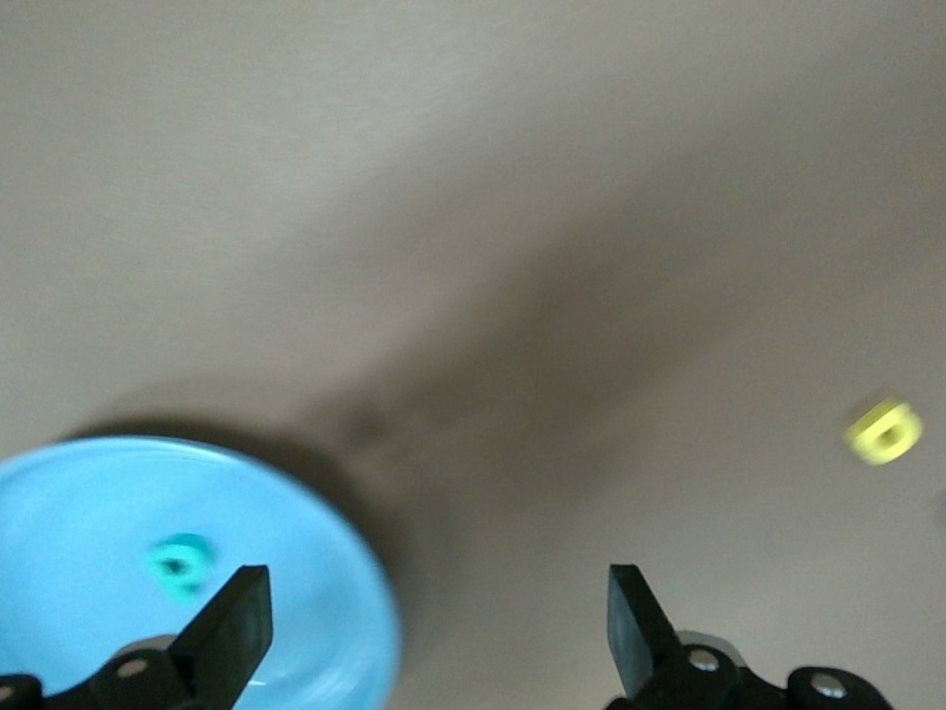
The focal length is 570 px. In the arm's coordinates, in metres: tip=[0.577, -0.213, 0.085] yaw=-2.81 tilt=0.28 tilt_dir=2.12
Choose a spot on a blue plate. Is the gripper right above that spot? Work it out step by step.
Blue plate: at (126, 528)
Going straight down, the gripper lands at: (440, 429)
Gap right in the image: about -0.139 m
Gap up in the image: about -0.038 m
Image right, in the arm's axes = (cos(yaw), sin(yaw)) = (cos(-2.81), sin(-2.81)) = (-0.946, -0.326)
Image up, in the arm's axes = (-sin(yaw), cos(yaw)) = (0.326, -0.946)
Move = gap right * image right + gap up * image up = -0.139 * (-0.946, -0.326) + (-0.038) * (0.326, -0.946) = (0.119, 0.081) m
New position = tip + move = (0.577, -0.213) + (0.119, 0.081) = (0.696, -0.132) m
Distance to move = sqrt(0.119^2 + 0.081^2) = 0.144 m
Lined up (within 0.02 m)? 0.144 >= 0.02, so no
